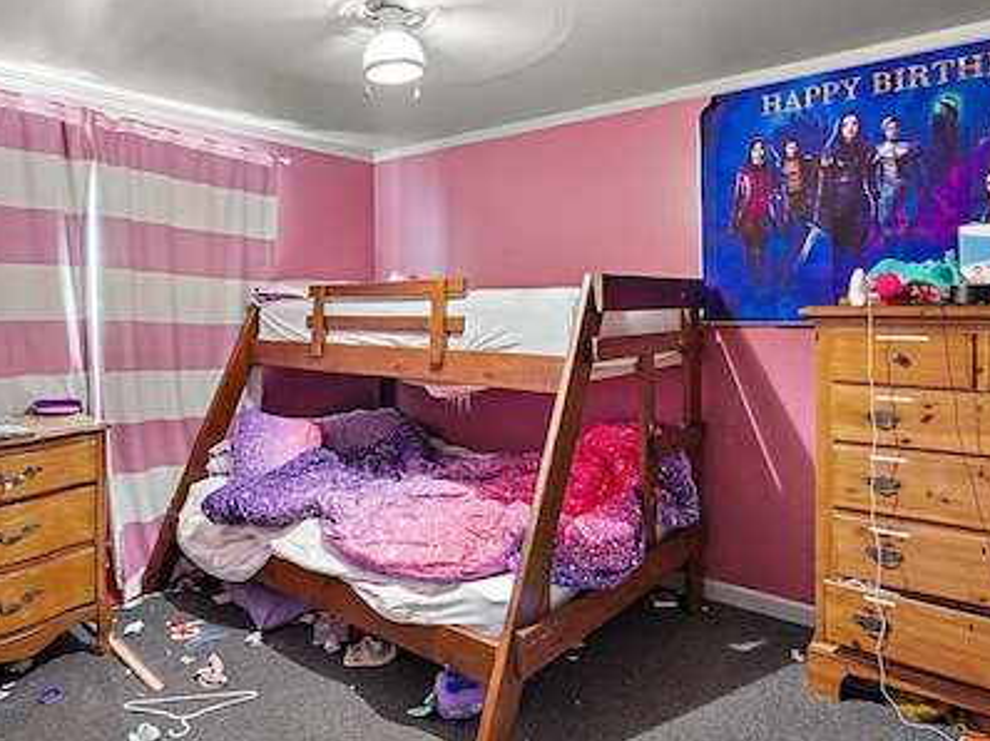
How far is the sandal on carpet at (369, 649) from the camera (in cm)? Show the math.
Opposite edges: (343, 653), (398, 653)
True size ≈ 20.5 cm
Apparent size = 398 − 343 = 55 px
Focal length ≈ 730 px
Depth = focal length × true size / apparent size = 730 × 20.5 / 55 = 272.1 cm
